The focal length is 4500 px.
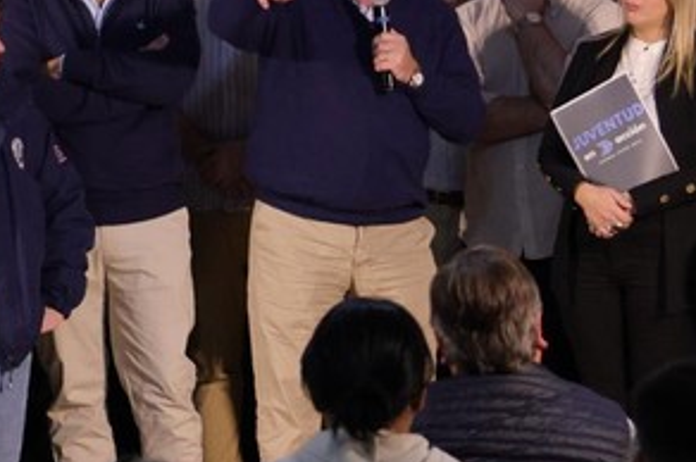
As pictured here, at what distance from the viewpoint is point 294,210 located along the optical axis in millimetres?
11803

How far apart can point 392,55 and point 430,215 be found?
1754 mm

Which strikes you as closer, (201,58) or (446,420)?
(446,420)

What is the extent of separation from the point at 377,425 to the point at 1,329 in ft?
10.3

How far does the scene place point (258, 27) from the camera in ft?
38.2

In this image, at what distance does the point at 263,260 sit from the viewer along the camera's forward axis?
1190 centimetres

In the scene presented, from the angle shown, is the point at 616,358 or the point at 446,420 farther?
the point at 616,358

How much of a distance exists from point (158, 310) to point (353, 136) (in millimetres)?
714

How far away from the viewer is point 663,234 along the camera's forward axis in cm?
1154

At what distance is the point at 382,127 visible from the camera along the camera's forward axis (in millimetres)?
11725

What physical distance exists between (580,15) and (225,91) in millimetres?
1021

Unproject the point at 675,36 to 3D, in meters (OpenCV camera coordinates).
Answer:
(0.84, -0.50, 11.51)

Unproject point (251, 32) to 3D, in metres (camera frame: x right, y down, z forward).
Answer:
(-0.25, -0.51, 11.64)

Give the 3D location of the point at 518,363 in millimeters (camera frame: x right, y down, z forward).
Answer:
(324, 251, 8546)

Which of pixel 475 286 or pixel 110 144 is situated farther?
pixel 110 144

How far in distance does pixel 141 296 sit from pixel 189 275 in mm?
223

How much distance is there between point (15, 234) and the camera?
1031cm

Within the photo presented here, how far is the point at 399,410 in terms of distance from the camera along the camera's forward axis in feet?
23.8

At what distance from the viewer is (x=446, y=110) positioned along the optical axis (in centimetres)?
1164

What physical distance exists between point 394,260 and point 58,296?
1557mm

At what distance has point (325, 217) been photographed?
11782 mm
